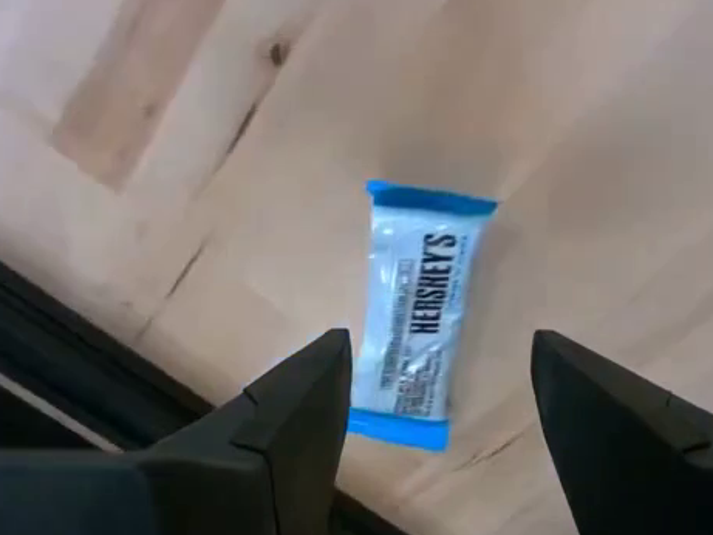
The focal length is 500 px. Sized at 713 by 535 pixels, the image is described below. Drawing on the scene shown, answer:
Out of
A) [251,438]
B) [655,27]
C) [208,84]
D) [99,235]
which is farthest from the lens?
[99,235]

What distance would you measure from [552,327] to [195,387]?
0.411ft

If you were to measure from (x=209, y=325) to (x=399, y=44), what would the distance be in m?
0.107

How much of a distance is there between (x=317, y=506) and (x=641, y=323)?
11.0 cm

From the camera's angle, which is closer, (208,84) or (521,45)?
(521,45)

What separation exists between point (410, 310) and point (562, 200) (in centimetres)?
5.1

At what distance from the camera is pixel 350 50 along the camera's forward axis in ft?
0.415

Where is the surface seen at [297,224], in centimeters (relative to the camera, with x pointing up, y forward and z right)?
(1.3, 15.0, -1.7)

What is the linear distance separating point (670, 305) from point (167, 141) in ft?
0.496

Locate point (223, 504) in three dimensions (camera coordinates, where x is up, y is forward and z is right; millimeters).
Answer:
(-21, 46, -12)

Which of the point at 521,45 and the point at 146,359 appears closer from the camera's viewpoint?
the point at 521,45

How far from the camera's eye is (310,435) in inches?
2.87

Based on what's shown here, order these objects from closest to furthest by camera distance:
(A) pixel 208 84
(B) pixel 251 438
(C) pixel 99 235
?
1. (B) pixel 251 438
2. (A) pixel 208 84
3. (C) pixel 99 235

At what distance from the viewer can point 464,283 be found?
5.29 inches

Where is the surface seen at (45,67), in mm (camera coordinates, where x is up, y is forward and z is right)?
(56, 146, -86)

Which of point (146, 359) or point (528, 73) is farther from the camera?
point (146, 359)

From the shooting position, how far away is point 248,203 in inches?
5.92

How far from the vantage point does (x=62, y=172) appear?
0.159m

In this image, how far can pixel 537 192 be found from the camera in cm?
13.1

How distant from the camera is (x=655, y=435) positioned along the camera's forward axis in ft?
0.198

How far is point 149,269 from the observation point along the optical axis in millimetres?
168

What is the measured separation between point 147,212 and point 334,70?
73 millimetres

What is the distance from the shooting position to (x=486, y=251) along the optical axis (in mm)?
141
